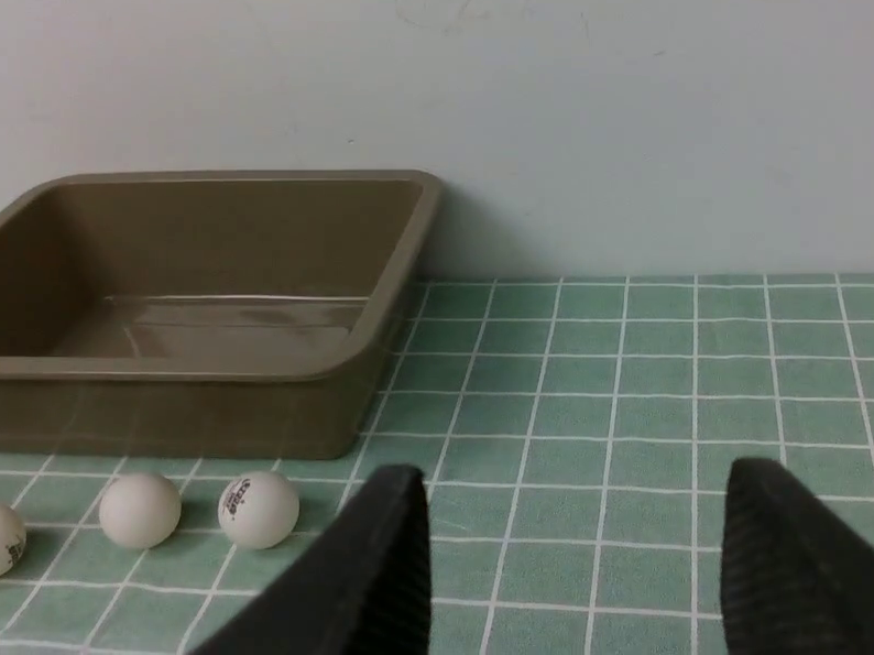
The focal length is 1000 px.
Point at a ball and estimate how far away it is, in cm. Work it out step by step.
Position in the image: (257, 510)
Edges: (218, 510), (298, 510)
Size in pixels = 298 − 218 = 80 px
Physical size ≈ 4.0 cm
Depth = focal length × physical size ÷ size in pixels = 1000 × 4.0 ÷ 80 = 50.0 cm
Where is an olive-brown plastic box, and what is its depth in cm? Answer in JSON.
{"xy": [159, 317], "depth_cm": 73.5}
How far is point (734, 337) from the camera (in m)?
0.65
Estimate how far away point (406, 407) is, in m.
0.62
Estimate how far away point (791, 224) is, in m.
0.69
